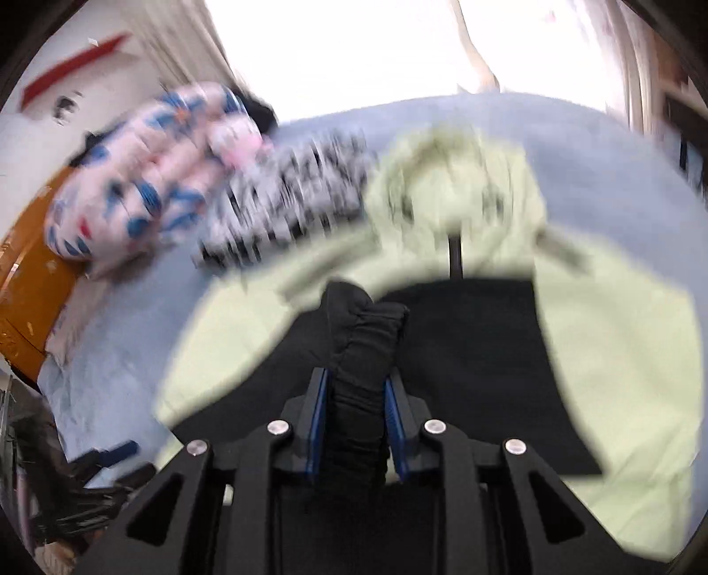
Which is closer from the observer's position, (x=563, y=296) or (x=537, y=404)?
(x=537, y=404)

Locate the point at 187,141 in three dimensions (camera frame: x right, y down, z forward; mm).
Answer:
(-503, -491, 588)

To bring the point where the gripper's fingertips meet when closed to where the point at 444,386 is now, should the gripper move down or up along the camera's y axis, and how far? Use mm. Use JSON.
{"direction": "down", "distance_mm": 29}

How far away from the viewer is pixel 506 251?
10.42 inches

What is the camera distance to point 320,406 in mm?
92

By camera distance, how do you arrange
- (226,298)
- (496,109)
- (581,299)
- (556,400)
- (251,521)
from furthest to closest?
(496,109), (226,298), (581,299), (556,400), (251,521)

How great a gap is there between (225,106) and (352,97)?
54.1 centimetres

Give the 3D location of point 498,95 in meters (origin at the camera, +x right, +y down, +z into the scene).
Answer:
(0.501, -0.731, 0.631)

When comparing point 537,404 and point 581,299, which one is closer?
point 537,404

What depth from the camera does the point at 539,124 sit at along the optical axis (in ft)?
1.450

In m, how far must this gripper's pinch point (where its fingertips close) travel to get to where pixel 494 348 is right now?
0.140

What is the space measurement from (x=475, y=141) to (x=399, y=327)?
447 millimetres

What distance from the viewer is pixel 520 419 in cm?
16.4

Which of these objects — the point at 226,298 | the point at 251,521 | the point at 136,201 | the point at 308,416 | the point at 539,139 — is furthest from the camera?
the point at 136,201

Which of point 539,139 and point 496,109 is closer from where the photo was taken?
point 539,139

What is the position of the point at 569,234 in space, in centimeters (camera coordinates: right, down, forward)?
(27.2, -8.9, 25.5)

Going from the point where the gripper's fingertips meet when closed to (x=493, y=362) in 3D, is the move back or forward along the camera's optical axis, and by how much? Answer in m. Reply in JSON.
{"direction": "forward", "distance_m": 0.069}

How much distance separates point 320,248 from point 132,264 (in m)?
0.727

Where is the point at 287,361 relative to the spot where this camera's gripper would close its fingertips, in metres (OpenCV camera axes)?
(-0.065, 0.018, 0.121)

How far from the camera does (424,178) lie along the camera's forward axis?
388 millimetres

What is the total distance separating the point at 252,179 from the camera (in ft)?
1.554

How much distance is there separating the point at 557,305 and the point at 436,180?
26.6 cm

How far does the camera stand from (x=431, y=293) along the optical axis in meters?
0.254

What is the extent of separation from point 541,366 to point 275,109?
1345 millimetres

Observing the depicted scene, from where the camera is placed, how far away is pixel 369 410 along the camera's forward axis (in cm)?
11.1

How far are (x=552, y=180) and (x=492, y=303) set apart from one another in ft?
0.983

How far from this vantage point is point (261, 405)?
0.746 feet
